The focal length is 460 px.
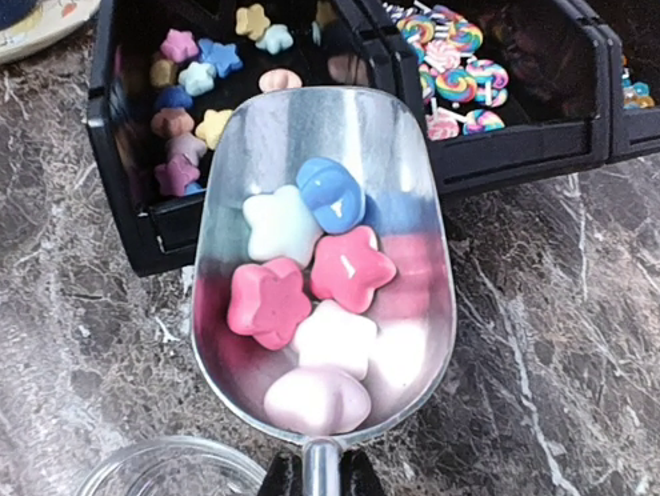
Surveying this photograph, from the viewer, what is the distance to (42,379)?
19.8 cm

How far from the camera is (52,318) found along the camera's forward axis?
0.22m

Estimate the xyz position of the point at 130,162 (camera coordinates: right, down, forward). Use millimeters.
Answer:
(-81, -35, 172)

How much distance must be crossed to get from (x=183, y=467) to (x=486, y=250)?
218 mm

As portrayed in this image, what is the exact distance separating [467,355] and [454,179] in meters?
0.10

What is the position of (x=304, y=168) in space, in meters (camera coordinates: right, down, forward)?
(-0.007, -0.023, 0.130)

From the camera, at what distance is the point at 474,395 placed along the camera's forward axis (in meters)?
0.23

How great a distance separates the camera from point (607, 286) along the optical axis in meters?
0.28

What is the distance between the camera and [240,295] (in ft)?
0.36

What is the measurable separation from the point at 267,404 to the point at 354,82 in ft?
0.48

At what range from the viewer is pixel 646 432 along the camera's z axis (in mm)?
231

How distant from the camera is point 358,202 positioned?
126 mm

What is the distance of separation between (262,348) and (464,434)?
15.8 centimetres

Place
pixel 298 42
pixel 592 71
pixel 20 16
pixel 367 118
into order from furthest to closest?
pixel 20 16
pixel 298 42
pixel 592 71
pixel 367 118

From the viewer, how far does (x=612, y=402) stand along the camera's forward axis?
0.786 ft

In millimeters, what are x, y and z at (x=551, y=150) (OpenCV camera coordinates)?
(110, -48, 205)

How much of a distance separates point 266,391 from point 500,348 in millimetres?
189

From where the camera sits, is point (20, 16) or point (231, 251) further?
point (20, 16)

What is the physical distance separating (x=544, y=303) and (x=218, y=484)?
21.8 cm

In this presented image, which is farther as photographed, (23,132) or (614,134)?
(23,132)

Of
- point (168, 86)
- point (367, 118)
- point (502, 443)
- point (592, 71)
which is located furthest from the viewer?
point (168, 86)

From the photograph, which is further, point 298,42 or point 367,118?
point 298,42

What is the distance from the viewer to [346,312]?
11.8 cm
